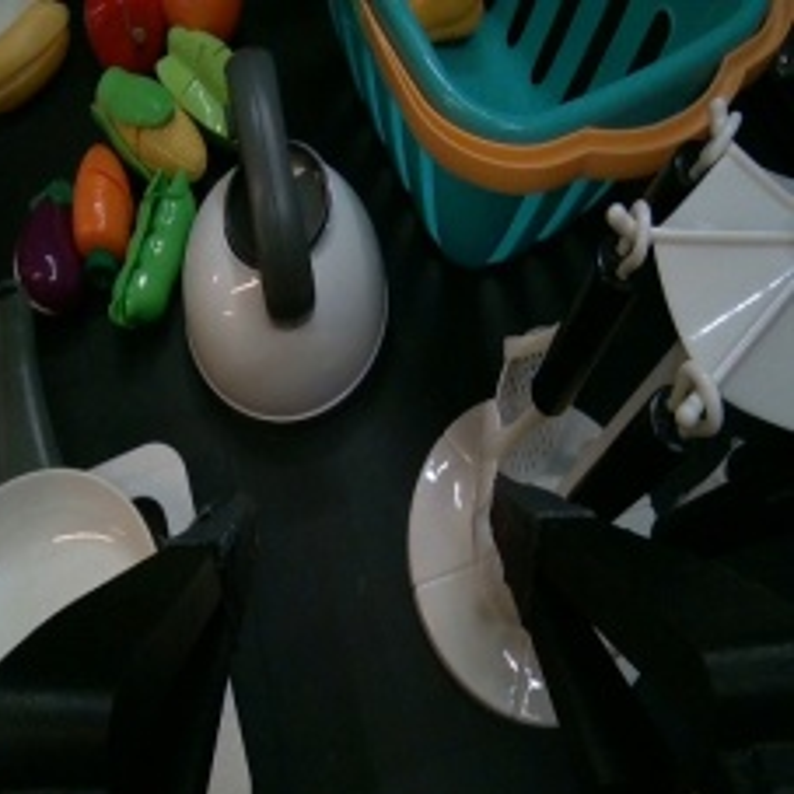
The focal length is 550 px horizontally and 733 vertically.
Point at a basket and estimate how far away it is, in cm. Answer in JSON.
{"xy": [498, 211], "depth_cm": 28.1}
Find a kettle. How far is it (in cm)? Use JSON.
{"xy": [281, 271], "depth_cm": 24.3}
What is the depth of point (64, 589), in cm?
26.3
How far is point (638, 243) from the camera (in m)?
0.129
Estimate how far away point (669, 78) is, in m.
0.228
